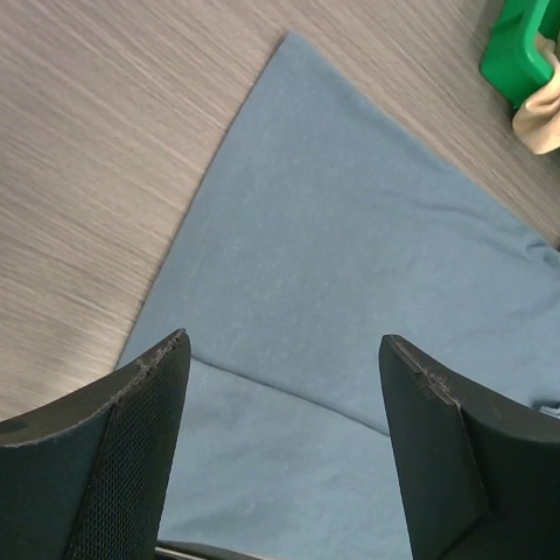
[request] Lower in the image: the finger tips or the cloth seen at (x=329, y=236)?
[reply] The finger tips
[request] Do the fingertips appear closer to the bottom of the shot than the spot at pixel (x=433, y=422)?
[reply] Nope
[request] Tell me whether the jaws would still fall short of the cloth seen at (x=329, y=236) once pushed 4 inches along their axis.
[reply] Yep
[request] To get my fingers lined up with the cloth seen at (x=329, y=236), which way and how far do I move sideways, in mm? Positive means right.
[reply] +29
